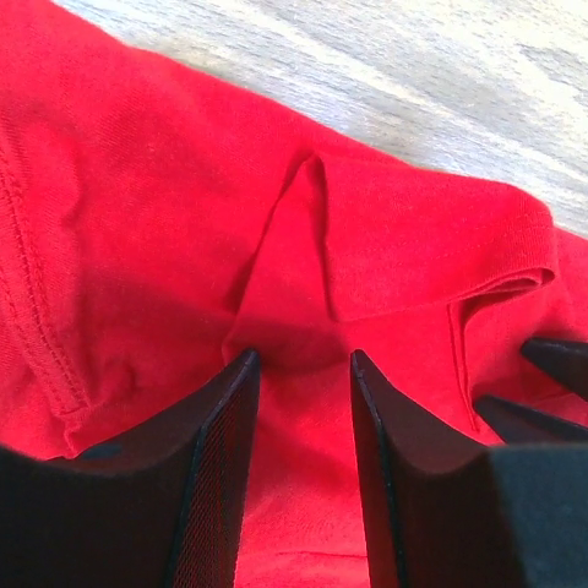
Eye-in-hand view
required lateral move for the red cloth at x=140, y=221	left
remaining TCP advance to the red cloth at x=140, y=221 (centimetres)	1.4
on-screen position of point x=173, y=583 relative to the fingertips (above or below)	below
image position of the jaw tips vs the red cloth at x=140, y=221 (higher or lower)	lower
